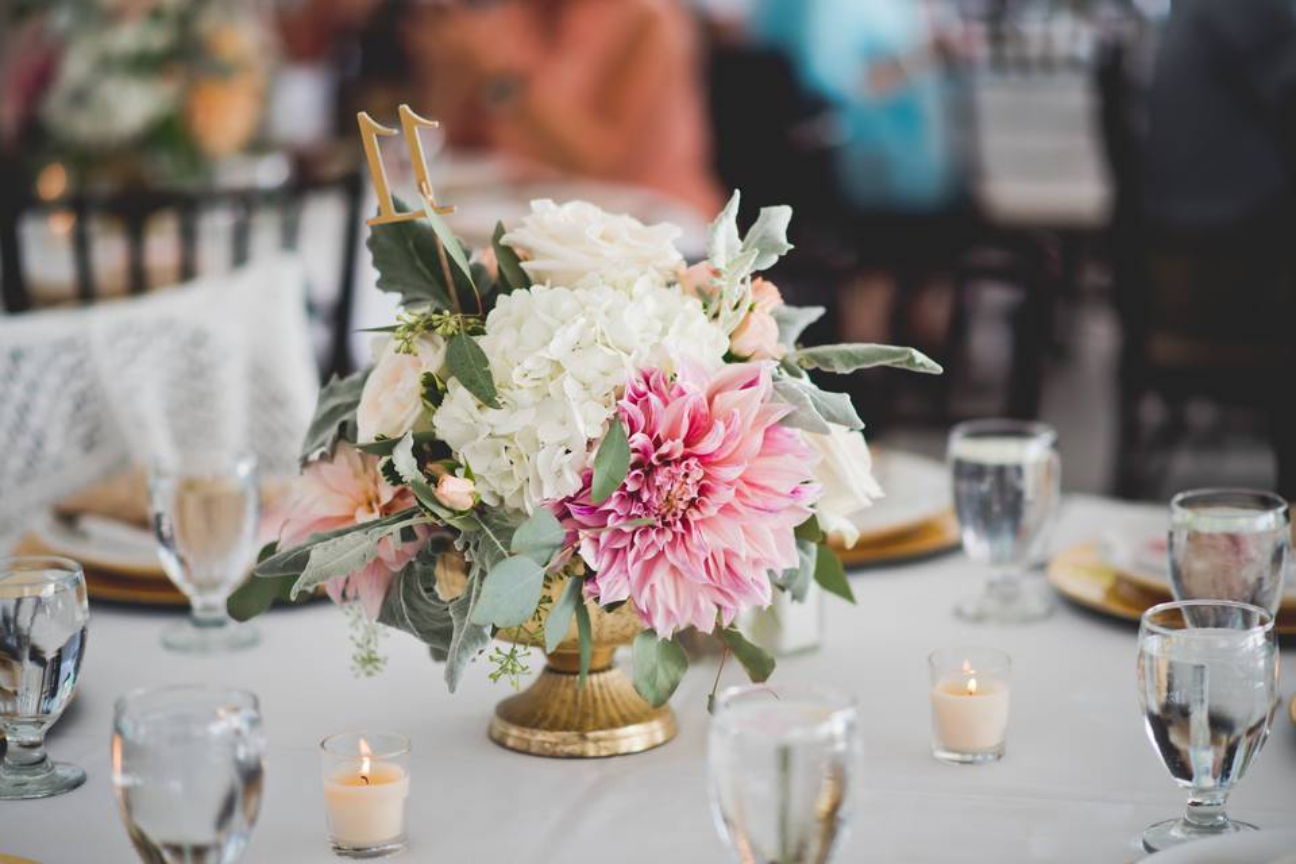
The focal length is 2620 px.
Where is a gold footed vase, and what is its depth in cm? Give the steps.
Location: (579, 706)
Edge pixels: (490, 724), (633, 685)
Size in the image = √((633 - 490)² + (724 - 685)²) = 148 px
Physical size ≈ 9.0 cm
Distance = focal length × physical size / size in the image = 2620 × 9.0 / 148 = 159.3 cm
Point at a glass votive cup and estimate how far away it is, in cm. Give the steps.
Location: (969, 704)
Edge pixels: (967, 764), (971, 647)
Size in the image = √((971 - 967)² + (764 - 647)²) = 117 px
Physical size ≈ 7.0 cm
Distance = focal length × physical size / size in the image = 2620 × 7.0 / 117 = 156.8 cm
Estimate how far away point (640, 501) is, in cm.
148.3
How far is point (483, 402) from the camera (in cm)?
149.6
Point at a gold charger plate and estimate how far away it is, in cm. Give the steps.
Location: (903, 543)
Edge pixels: (841, 559), (957, 529)
Size in the image = √((957 - 841)² + (559 - 529)²) = 120 px
Physical size ≈ 9.2 cm
Distance = focal length × physical size / size in the image = 2620 × 9.2 / 120 = 200.9 cm
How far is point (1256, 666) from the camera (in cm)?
140.5
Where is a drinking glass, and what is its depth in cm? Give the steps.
Location: (1206, 705)
Edge pixels: (1195, 837), (1211, 602)
Size in the image = √((1211 - 1195)² + (837 - 602)²) = 236 px
Physical size ≈ 12.7 cm
Distance = focal length × physical size / size in the image = 2620 × 12.7 / 236 = 141.0 cm
